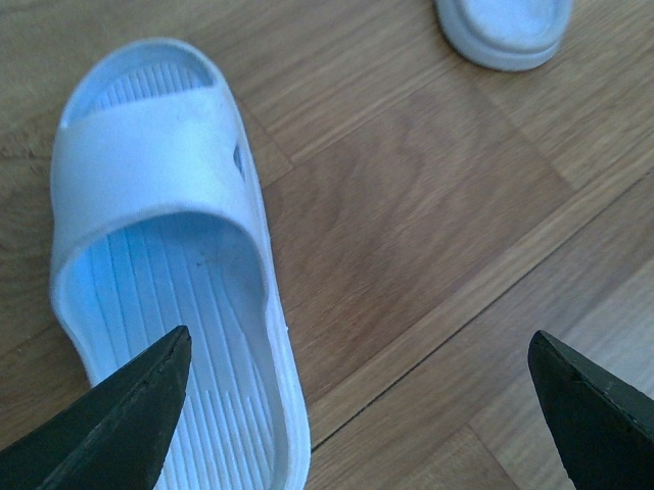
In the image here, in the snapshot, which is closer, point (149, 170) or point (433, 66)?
point (149, 170)

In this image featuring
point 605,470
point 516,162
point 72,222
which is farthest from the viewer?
point 516,162

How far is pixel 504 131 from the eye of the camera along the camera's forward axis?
241 millimetres

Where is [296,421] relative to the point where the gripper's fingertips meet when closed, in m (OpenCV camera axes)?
(-0.021, 0.052, 0.076)

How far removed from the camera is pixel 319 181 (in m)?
0.22

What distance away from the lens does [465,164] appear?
0.23 m

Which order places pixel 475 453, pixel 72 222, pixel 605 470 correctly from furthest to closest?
pixel 475 453
pixel 72 222
pixel 605 470

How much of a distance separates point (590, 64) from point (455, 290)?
18.2cm

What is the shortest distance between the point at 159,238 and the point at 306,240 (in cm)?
7.3

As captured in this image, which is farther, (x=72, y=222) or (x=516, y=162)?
(x=516, y=162)

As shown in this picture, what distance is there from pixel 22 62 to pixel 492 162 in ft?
0.88

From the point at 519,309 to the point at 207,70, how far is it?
202 mm

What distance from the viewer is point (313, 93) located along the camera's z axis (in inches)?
9.21

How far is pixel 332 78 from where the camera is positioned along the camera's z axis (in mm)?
238

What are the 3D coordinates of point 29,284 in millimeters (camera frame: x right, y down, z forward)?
(-143, 17, 193)

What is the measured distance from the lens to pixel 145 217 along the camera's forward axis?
0.499 feet

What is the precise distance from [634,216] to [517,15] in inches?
5.44

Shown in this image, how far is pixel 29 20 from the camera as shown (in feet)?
0.75

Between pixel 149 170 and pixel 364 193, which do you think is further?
pixel 364 193

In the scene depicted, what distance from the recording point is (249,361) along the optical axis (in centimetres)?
18.3

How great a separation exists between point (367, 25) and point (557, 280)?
0.617ft

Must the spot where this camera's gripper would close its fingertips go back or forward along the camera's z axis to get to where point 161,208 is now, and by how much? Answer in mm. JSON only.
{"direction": "forward", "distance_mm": 52}

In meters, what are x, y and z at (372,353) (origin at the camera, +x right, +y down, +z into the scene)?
(0.022, 0.051, 0.200)

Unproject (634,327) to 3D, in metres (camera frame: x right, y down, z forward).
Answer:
(0.166, 0.042, 0.218)

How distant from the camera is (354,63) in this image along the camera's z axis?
242mm

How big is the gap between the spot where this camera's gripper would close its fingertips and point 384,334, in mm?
107

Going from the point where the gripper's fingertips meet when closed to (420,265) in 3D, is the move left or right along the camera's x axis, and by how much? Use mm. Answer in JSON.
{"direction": "right", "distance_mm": 41}
